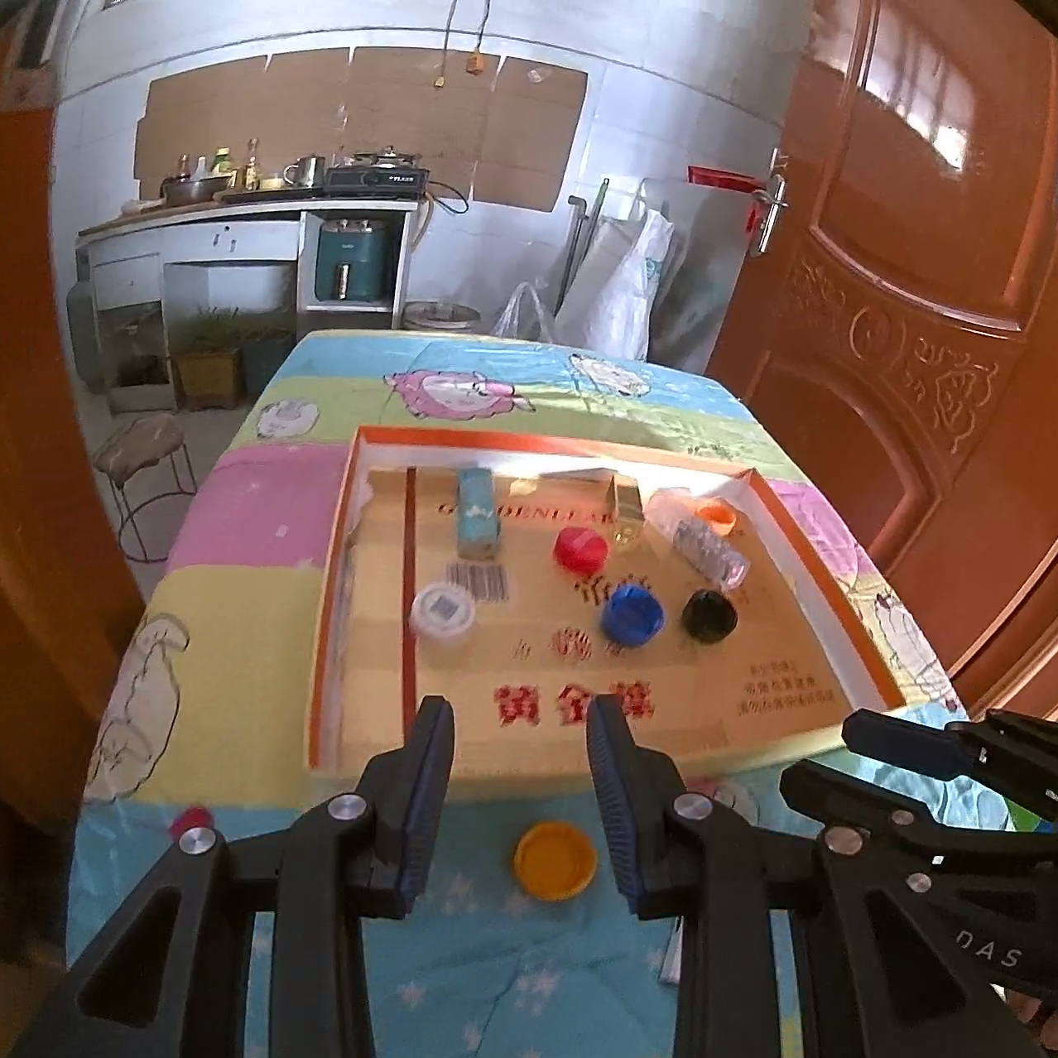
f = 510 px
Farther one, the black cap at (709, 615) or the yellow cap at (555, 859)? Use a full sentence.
Depth comparison of the black cap at (709, 615) and the yellow cap at (555, 859): the farther is the black cap.

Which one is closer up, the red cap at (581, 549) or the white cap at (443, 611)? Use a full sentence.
The nearer to the camera, of the red cap at (581, 549) and the white cap at (443, 611), is the white cap.

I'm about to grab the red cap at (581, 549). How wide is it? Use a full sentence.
A grasp on the red cap at (581, 549) requires a jaw opening of about 3.0 cm.

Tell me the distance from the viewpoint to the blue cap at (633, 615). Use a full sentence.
The camera is separated from the blue cap at (633, 615) by 25.0 cm.

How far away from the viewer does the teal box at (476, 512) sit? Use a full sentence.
The teal box at (476, 512) appears at a camera distance of 28.5 cm.

